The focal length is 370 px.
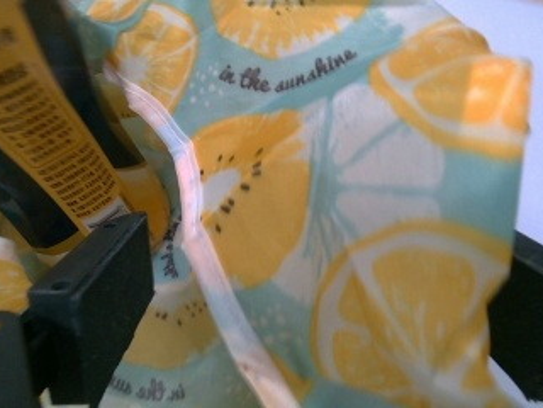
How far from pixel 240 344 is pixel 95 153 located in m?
0.091

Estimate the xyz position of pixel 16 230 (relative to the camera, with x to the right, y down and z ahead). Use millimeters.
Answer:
(-91, 9, 128)

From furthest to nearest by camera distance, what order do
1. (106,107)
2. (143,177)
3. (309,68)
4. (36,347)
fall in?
(143,177), (106,107), (309,68), (36,347)

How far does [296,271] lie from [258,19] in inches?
2.80

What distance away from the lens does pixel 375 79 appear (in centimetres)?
6.7

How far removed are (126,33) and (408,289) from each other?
115 mm

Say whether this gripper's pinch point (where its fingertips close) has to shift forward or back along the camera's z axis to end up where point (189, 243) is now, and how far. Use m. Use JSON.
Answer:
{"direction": "back", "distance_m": 0.039}

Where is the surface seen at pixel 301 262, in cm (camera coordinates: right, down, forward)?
(0.5, 1.0, 6.3)

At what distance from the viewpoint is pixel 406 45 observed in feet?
0.243

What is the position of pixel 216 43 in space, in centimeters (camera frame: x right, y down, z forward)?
(-1.6, -4.6, 10.4)

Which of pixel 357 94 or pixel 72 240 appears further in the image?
pixel 72 240

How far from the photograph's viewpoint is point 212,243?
0.237ft

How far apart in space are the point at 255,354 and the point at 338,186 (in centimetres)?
3.6

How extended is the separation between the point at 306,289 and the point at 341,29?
6.2 cm

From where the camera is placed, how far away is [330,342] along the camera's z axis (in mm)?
63

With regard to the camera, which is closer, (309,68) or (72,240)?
(309,68)

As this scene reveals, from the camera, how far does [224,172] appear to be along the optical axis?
0.254 ft

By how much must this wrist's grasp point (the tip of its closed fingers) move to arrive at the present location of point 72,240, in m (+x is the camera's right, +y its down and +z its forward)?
(-0.079, 0.007, 0.020)

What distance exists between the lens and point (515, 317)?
7.1cm

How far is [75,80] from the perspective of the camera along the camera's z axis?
0.365 feet

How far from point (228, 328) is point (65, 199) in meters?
0.090

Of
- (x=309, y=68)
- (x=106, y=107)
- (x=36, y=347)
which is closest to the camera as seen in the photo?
(x=36, y=347)

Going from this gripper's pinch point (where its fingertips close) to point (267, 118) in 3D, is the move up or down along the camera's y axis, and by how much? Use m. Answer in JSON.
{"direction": "up", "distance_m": 0.026}

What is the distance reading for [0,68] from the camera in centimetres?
9.0

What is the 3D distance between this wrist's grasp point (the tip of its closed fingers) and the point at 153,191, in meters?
0.075

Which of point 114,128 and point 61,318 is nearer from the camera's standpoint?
point 61,318

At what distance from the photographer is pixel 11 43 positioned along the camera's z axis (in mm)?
89
